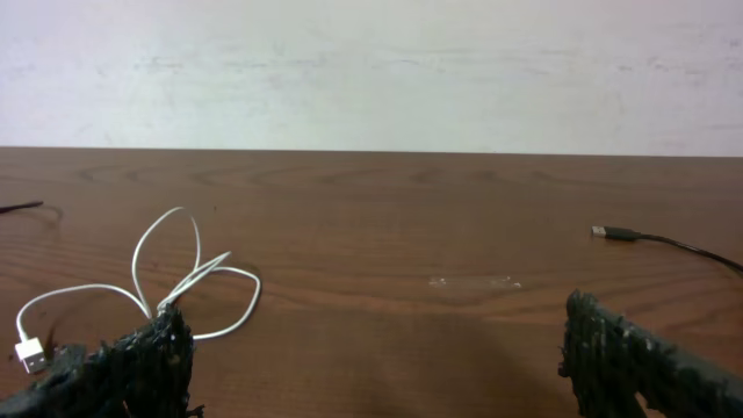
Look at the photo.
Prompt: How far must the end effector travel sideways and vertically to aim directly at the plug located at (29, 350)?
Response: 25.6 cm to the left; 14.4 cm down

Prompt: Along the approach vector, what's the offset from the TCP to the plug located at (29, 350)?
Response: 13.7 cm

